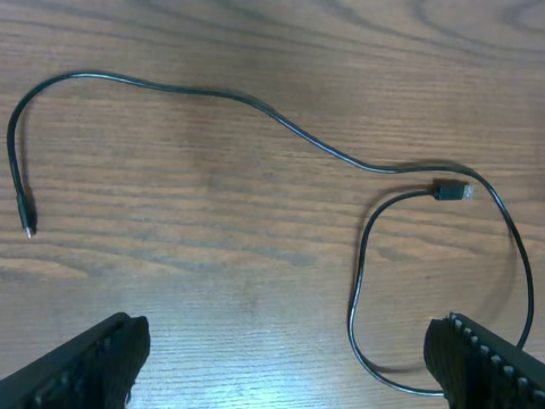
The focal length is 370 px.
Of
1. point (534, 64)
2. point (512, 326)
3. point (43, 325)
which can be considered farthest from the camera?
point (534, 64)

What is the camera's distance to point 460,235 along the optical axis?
340 mm

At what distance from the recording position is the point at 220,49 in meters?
0.323

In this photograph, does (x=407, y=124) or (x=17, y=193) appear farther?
(x=407, y=124)

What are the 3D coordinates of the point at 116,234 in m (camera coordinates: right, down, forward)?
(-0.123, 0.024, 0.297)

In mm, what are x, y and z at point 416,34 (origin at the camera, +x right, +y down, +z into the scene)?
(141, -166, 353)

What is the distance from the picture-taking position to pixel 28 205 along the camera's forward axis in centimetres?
28.9

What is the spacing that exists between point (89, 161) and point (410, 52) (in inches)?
12.02

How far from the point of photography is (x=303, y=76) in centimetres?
33.2

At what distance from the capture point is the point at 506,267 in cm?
34.4

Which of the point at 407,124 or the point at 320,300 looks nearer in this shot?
the point at 320,300

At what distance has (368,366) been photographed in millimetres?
314

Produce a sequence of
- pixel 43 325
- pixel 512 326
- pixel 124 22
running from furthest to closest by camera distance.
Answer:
pixel 512 326 > pixel 124 22 > pixel 43 325

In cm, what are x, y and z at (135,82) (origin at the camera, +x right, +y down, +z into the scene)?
(-11.2, -10.1, 30.9)

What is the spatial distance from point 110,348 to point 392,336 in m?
0.289

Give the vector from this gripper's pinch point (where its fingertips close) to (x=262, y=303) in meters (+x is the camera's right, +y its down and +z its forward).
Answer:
(-0.011, 0.049, 0.213)

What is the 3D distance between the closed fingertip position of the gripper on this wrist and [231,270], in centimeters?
21.6

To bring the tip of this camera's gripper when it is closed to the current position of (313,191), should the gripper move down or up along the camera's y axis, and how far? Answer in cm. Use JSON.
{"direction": "up", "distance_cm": 4.5}

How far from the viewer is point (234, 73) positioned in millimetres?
323

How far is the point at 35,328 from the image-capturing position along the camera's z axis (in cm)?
28.2

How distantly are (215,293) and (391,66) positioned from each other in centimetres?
26.3

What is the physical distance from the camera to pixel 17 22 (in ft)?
0.987

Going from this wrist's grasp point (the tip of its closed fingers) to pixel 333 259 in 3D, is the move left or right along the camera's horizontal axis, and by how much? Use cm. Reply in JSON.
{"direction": "right", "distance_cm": 5.0}

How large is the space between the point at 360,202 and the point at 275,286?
0.347 feet

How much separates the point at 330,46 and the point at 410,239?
19.2 centimetres

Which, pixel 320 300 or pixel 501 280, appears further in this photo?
pixel 501 280

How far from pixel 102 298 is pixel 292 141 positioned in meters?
0.199
